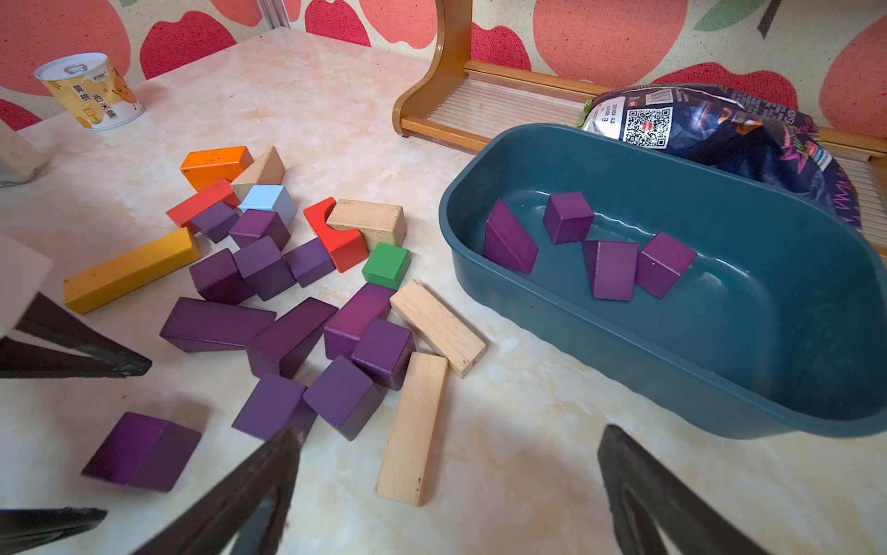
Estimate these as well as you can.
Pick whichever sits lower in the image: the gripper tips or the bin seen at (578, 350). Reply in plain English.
The gripper tips are lower in the image.
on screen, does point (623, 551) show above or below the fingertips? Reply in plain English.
Point (623, 551) appears below the fingertips in the picture.
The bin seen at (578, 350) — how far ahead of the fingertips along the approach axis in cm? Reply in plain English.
It's 9 centimetres.
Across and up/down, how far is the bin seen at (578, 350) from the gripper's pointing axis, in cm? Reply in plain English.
Move 8 centimetres to the right and 5 centimetres down.
